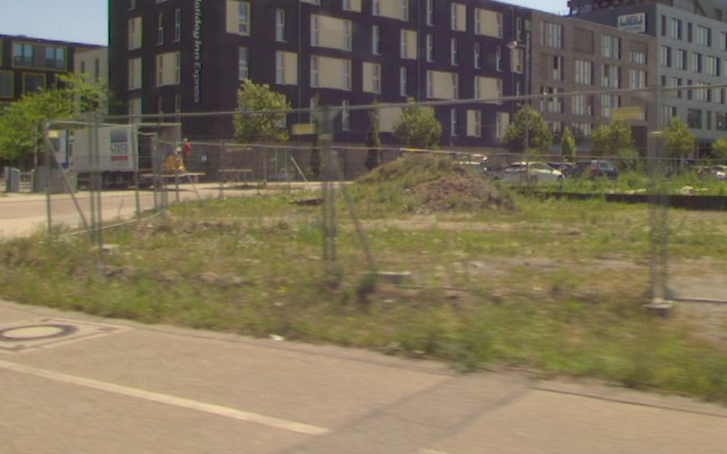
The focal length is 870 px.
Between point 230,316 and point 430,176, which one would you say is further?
point 430,176

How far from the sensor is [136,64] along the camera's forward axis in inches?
2676

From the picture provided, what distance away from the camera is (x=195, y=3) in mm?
61801

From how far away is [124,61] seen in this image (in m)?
69.4

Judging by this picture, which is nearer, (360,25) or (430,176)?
(430,176)

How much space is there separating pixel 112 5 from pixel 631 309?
69349 millimetres

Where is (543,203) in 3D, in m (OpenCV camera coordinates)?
(6.03, -0.77, 28.82)

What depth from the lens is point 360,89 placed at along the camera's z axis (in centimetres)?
6851

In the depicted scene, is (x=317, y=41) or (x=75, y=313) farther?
(x=317, y=41)

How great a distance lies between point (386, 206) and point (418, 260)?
1194cm

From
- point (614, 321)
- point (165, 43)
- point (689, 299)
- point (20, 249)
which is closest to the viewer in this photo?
point (614, 321)

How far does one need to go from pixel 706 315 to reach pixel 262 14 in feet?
187

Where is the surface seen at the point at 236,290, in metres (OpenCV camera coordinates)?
(-1.19, 0.57, 8.41)

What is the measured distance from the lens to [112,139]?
4806 cm

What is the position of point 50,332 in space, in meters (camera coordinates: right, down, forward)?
(-2.51, 0.81, 7.29)

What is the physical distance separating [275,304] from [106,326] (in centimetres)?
140

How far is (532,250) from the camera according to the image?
15.4m

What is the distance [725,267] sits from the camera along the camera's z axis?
1138 cm

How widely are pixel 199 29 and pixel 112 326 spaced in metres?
56.6

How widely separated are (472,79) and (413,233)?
205ft

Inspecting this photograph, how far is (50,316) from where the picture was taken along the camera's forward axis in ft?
26.3

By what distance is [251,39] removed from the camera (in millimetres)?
61216

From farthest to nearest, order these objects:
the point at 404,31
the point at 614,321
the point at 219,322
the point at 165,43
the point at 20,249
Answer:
the point at 404,31 > the point at 165,43 > the point at 20,249 > the point at 219,322 > the point at 614,321
